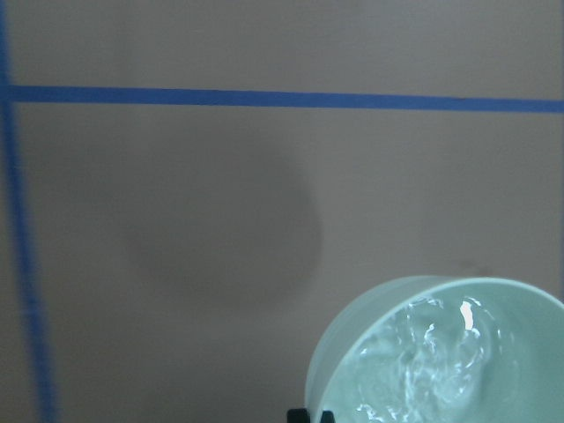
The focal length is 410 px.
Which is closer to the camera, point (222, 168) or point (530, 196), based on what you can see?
point (222, 168)

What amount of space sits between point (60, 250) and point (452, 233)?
0.277 meters

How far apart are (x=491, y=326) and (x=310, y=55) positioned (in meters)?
0.200

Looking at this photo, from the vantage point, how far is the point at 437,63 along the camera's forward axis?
0.295 meters

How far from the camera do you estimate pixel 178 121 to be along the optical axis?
10.66 inches

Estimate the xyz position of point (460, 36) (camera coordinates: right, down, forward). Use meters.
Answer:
(0.129, -0.128, 0.296)

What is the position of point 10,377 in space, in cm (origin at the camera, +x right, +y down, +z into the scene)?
(-17.9, 10.8, 26.8)

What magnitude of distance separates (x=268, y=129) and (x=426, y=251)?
148 mm

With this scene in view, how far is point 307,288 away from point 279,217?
0.056 m

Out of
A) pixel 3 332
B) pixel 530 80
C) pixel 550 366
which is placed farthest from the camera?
pixel 530 80

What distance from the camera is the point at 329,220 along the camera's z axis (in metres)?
0.293

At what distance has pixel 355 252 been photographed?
29.8 cm

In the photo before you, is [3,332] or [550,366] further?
[3,332]

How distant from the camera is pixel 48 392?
273mm

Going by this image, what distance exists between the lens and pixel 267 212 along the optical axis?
0.286 m

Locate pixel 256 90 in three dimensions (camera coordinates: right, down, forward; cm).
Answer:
(-1.7, -8.3, 27.7)

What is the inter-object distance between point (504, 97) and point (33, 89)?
326 millimetres

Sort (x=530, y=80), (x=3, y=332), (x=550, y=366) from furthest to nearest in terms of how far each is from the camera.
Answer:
(x=530, y=80)
(x=3, y=332)
(x=550, y=366)

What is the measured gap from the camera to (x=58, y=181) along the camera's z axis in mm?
262

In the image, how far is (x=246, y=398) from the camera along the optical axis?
0.968 feet

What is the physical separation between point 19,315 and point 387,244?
255mm

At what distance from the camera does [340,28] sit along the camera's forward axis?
28.1cm

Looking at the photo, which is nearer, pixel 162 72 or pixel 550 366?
pixel 550 366
